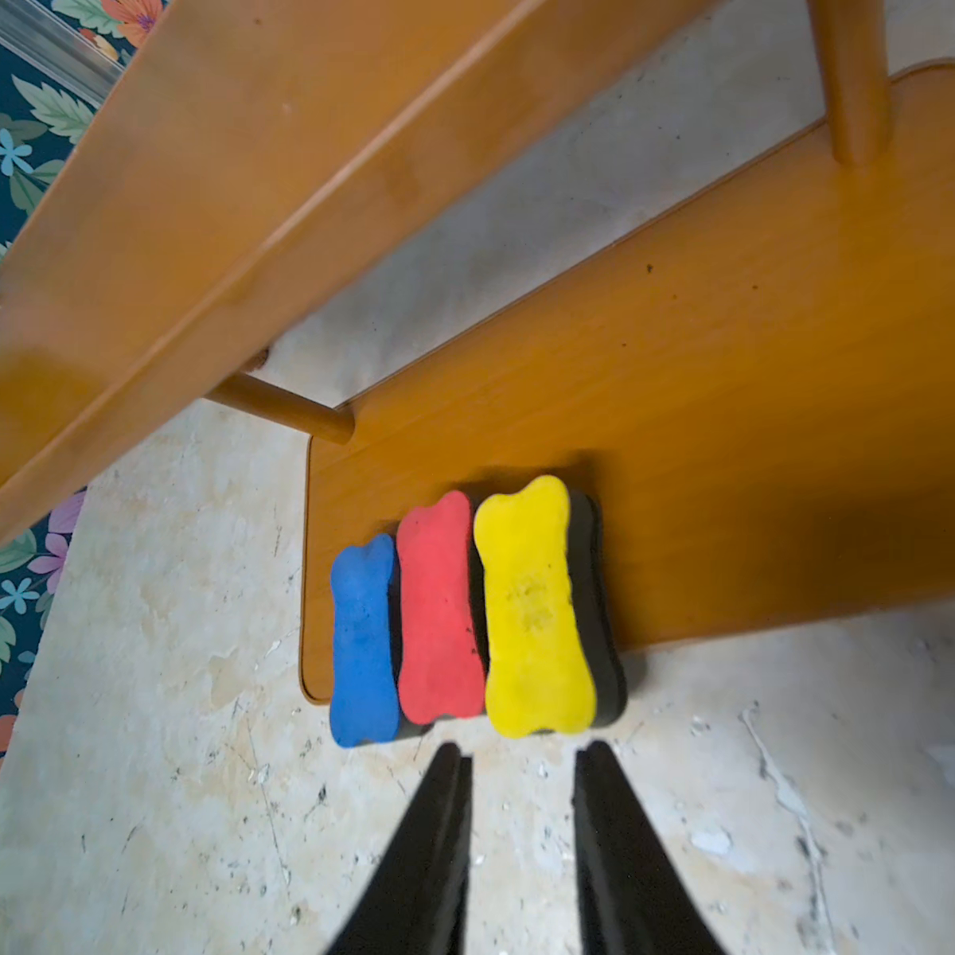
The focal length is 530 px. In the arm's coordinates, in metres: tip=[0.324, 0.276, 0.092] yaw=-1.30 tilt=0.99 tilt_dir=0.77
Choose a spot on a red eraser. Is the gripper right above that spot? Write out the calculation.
Red eraser: at (442, 681)
Spot straight below the gripper: (673, 736)
Error right in the image: about -0.064 m
Error up in the image: about 0.014 m
Image right, in the arm's axes = (cos(yaw), sin(yaw)) = (cos(-1.30), sin(-1.30)) = (0.267, -0.964)
Image up, in the arm's axes = (-sin(yaw), cos(yaw)) = (0.964, 0.267)
Move = error right * image right + error up * image up = -0.064 * (0.267, -0.964) + 0.014 * (0.964, 0.267) = (-0.004, 0.065) m
New position = tip + move = (0.324, 0.276) + (-0.004, 0.065) = (0.320, 0.341) m
Distance to move = sqrt((-0.004)^2 + 0.065^2) = 0.065 m
Lined up (within 0.02 m)? 0.065 >= 0.02, so no
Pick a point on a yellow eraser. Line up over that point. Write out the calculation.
Yellow eraser: at (542, 694)
Spot straight below the gripper: (673, 736)
Error right in the image: about -0.025 m
Error up in the image: about 0.011 m
Image right, in the arm's axes = (cos(yaw), sin(yaw)) = (cos(-1.30), sin(-1.30)) = (0.267, -0.964)
Image up, in the arm's axes = (-sin(yaw), cos(yaw)) = (0.964, 0.267)
Move = error right * image right + error up * image up = -0.025 * (0.267, -0.964) + 0.011 * (0.964, 0.267) = (0.004, 0.027) m
New position = tip + move = (0.324, 0.276) + (0.004, 0.027) = (0.328, 0.303) m
Distance to move = sqrt(0.004^2 + 0.027^2) = 0.027 m
Lined up before the move (within 0.02 m)? 0.027 >= 0.02, so no
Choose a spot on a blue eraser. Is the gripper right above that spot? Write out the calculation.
Blue eraser: at (367, 711)
Spot straight below the gripper: (673, 736)
Error right in the image: about -0.098 m
Error up in the image: about 0.004 m
Image right, in the arm's axes = (cos(yaw), sin(yaw)) = (cos(-1.30), sin(-1.30)) = (0.267, -0.964)
Image up, in the arm's axes = (-sin(yaw), cos(yaw)) = (0.964, 0.267)
Move = error right * image right + error up * image up = -0.098 * (0.267, -0.964) + 0.004 * (0.964, 0.267) = (-0.022, 0.096) m
New position = tip + move = (0.324, 0.276) + (-0.022, 0.096) = (0.302, 0.372) m
Distance to move = sqrt((-0.022)^2 + 0.096^2) = 0.098 m
Lined up (within 0.02 m)? 0.098 >= 0.02, so no
